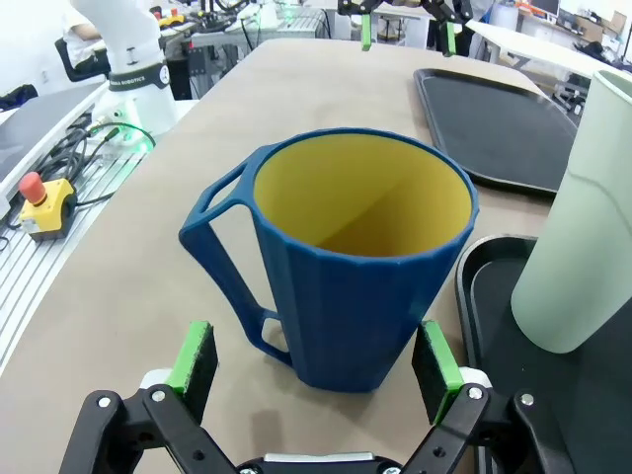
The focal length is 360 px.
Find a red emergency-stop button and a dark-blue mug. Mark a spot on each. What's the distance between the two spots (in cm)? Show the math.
Red emergency-stop button: pixel (37, 187), depth ≈ 40.3 cm
Dark-blue mug: pixel (346, 286), depth ≈ 9.9 cm
Gap in the image plane ≈ 42.8 cm
Depth gap = 40.3 - 9.9 = 30.4 cm
Straight-line distance = √(gap in the image plane² + depth gap²) = √(42.8² + 30.4²) = 52.5 cm
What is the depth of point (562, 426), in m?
0.157
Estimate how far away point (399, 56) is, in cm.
63.0
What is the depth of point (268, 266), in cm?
11.9
